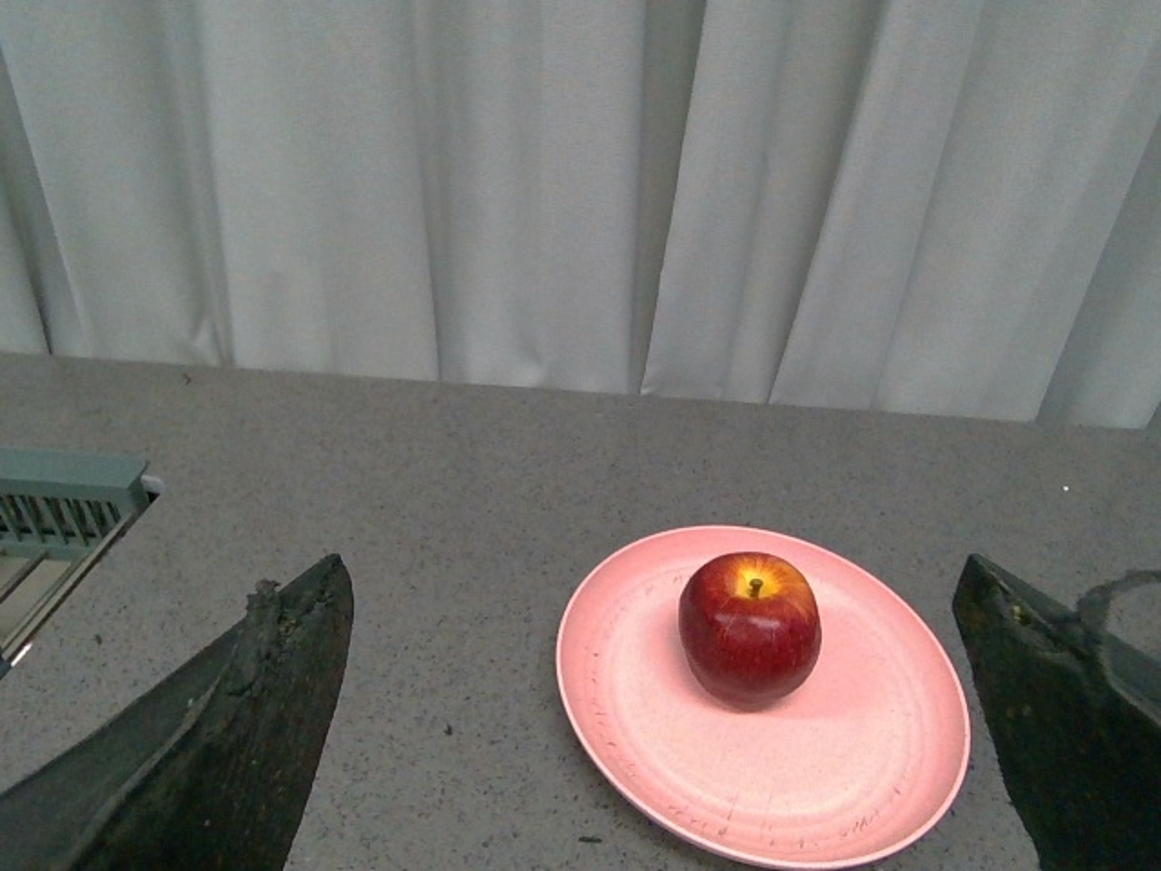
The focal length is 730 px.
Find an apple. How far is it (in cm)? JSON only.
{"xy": [751, 628], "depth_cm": 37.2}
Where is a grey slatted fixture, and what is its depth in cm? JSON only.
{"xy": [62, 507], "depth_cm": 57.6}
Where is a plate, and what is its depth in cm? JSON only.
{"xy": [855, 763], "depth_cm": 38.1}
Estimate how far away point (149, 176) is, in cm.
63.1
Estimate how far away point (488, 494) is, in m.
0.573
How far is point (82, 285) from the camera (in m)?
0.680
